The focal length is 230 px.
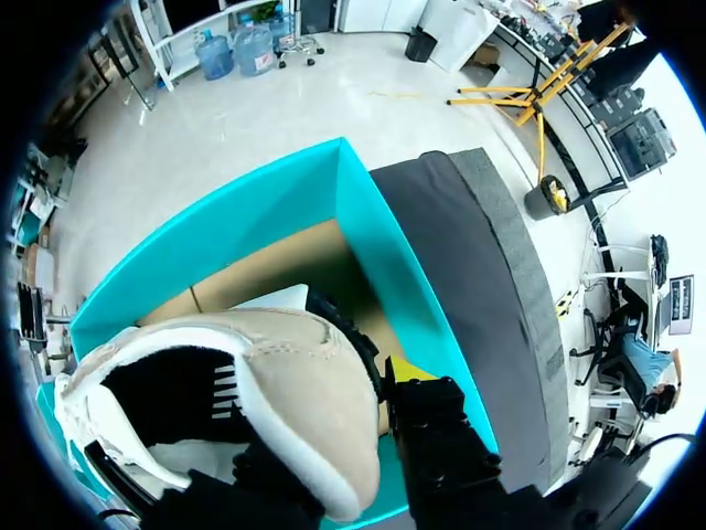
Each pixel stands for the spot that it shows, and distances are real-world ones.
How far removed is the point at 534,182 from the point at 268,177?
195.9cm

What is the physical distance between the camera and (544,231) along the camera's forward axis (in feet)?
4.36

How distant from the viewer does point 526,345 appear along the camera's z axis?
0.31 meters

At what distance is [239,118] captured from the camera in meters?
1.05

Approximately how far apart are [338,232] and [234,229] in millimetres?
125

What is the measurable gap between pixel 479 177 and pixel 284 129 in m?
1.21

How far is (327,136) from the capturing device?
113.0 cm

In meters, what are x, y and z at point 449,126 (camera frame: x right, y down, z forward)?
(0.559, -1.002, 1.299)

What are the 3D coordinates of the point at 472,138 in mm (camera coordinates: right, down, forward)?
(736, -940, 1320)

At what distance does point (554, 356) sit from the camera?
32.3 centimetres

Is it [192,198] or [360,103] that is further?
[360,103]

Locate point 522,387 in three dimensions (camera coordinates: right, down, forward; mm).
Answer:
(268, 200, 301)

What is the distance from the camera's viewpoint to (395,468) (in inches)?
7.11

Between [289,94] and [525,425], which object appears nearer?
[525,425]

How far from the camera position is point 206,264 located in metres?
0.20

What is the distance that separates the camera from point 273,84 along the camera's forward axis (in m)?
1.12

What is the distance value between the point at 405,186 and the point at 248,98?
1555 millimetres

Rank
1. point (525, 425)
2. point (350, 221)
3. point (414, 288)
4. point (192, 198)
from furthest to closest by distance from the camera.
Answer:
point (192, 198)
point (525, 425)
point (350, 221)
point (414, 288)

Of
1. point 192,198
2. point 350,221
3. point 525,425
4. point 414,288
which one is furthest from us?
point 192,198

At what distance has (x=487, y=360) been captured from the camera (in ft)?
0.96

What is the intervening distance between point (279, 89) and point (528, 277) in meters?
1.72

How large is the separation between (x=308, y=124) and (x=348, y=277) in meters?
1.26

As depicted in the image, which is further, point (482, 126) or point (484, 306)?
point (482, 126)
